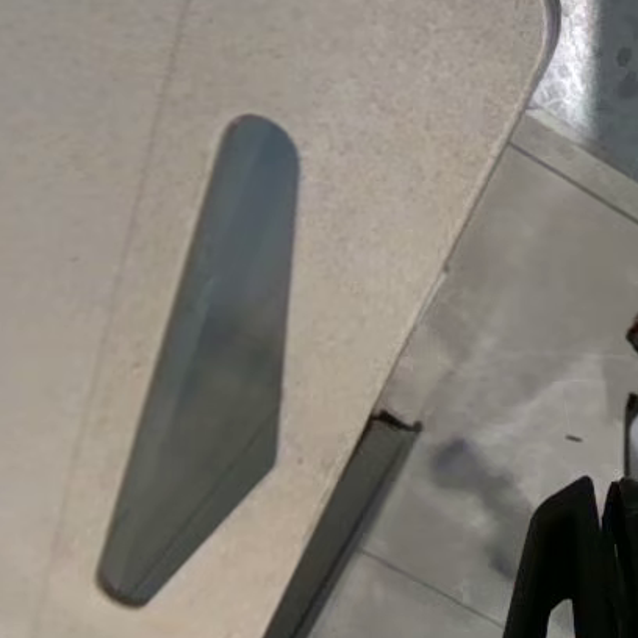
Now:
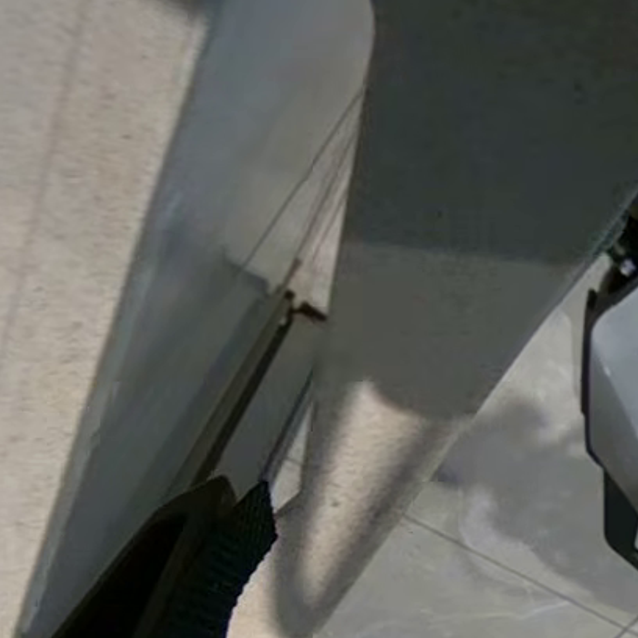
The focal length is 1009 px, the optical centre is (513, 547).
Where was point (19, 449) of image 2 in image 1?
[105, 428]
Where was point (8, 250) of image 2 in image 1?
[103, 296]
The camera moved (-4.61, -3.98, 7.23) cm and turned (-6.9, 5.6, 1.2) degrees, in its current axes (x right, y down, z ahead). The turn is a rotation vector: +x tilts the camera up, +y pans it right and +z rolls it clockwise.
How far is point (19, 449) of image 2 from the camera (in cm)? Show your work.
Match in image 1: (105, 428)
Lens distortion: small
Corrected for the turn = (105, 428) rotated by (6.9, -5.6, -1.2) degrees = (-30, 304)
Shift in y = 304 - 449 = -145 px
Pixels from centre = 304 - 547 = -243 px
Depth = (focal length * move down - pixels from centre * move ahead) / shift = (1009 * (-3.98) - (-243) * 7.23) / (-145) = (-4015.82 - (-1756.89)) / (-145) = -2258.93 / (-145) = 15.6 cm
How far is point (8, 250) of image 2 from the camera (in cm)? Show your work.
Match in image 1: (103, 296)
Lens distortion: small
Corrected for the turn = (103, 296) rotated by (6.9, -5.6, -1.2) degrees = (-43, 157)
Shift in y = 157 - 250 = -93 px
Pixels from centre = 157 - 547 = -390 px
Depth = (focal length * move down - pixels from centre * move ahead) / shift = (1009 * (-3.98) - (-390) * 7.23) / (-93) = (-4015.82 - (-2819.7)) / (-93) = -1196.12 / (-93) = 12.9 cm
